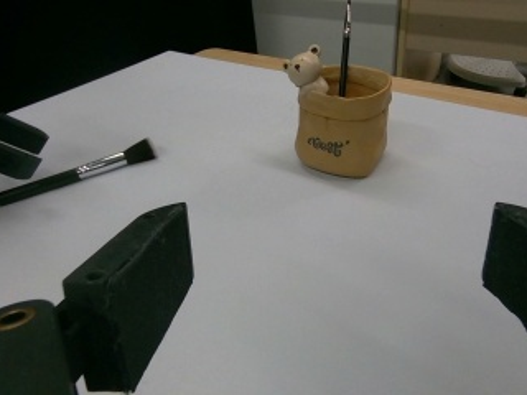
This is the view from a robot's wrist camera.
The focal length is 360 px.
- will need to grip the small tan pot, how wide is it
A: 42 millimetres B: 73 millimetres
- B
